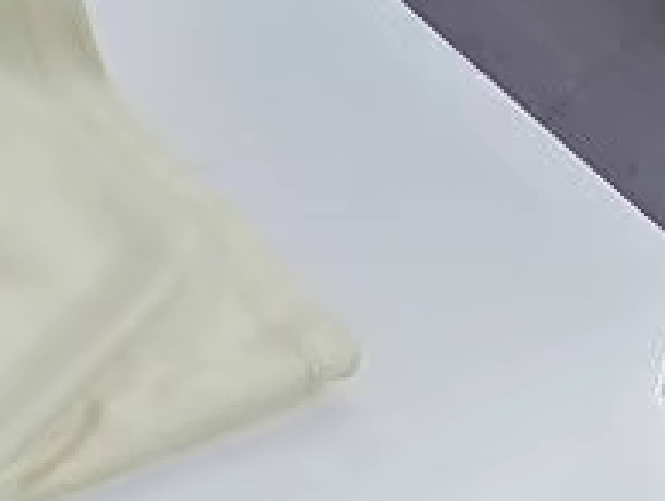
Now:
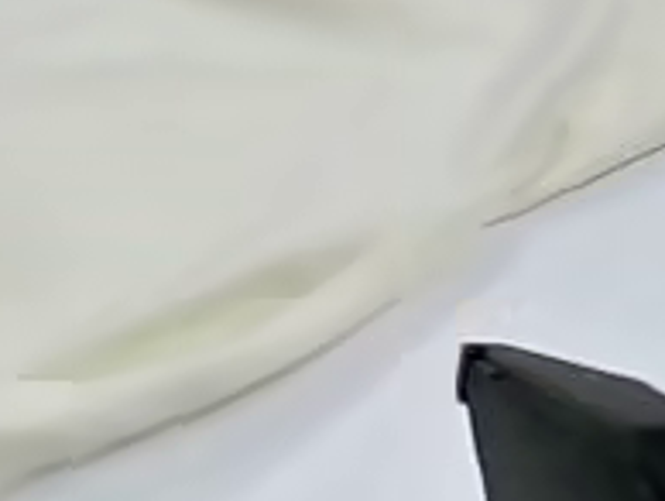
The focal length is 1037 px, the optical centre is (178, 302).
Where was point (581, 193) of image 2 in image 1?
[84, 500]
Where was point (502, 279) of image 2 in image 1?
out of view
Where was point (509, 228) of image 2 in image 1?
out of view
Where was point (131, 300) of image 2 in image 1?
out of view
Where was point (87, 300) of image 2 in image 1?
out of view
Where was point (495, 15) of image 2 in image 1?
[62, 260]
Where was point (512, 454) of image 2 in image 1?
on the gripper
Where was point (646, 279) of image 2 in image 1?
out of view
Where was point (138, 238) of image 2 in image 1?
out of view
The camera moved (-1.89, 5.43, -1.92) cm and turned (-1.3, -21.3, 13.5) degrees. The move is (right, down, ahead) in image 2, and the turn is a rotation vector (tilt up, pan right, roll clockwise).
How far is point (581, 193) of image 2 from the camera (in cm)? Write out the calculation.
In image 1: (84, 500)
Lens distortion: small
With the camera's turn undone = (84, 500) rotated by (1.3, 21.3, -13.5) degrees = (523, 454)
Parallax in y = 454 - 193 = 261 px
Pixels from centre = 454 - 302 = 152 px
Depth = (focal length × move down - pixels from centre × move ahead) / parallax = (1037 × 5.43 - 152 × (-1.92)) / 261 = (5630.91 - (-291.84)) / 261 = 5922.75 / 261 = 22.7 cm
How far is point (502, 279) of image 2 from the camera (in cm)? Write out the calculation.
In image 1: out of view, so can't triangulate
Estimated depth ≈ 20.8 cm
